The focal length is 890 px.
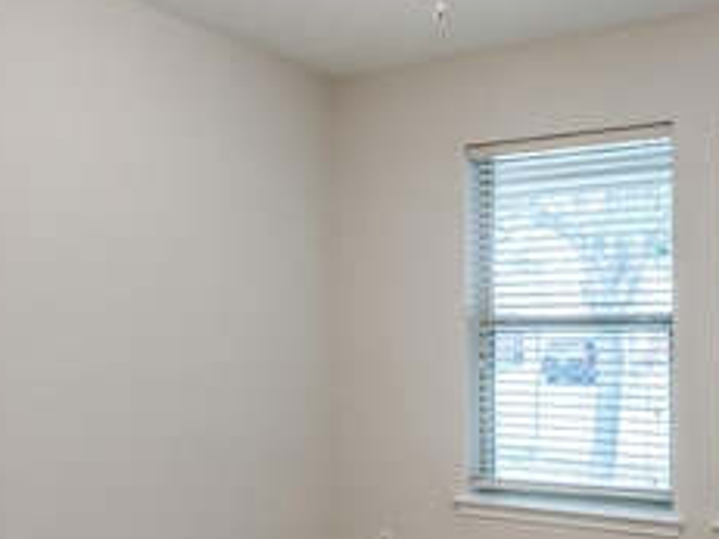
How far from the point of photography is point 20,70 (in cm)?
288

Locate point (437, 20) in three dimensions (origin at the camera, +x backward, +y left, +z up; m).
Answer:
(-3.30, -0.30, 0.87)

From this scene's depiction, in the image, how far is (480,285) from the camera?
369 centimetres

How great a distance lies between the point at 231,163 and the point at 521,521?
1.80 meters

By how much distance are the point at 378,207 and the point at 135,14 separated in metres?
1.23

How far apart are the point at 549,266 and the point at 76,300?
176cm

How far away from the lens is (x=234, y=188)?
3567 mm

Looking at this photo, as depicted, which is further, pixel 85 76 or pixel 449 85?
pixel 449 85

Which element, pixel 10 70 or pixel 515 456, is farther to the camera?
pixel 515 456

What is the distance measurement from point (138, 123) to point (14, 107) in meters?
0.46

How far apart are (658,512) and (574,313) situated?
833 mm

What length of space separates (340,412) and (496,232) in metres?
1.06

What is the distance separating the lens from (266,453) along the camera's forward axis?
11.8ft

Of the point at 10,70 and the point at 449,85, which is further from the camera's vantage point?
the point at 449,85

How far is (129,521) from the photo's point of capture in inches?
119

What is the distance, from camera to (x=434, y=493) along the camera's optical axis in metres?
3.64

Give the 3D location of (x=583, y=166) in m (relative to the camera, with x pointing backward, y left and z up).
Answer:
(-3.45, -0.89, 0.39)

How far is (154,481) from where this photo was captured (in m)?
3.13

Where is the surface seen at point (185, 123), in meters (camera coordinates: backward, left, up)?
(-3.38, 0.61, 0.51)

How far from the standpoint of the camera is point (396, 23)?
3.35 metres

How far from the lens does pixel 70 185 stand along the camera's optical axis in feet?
9.78
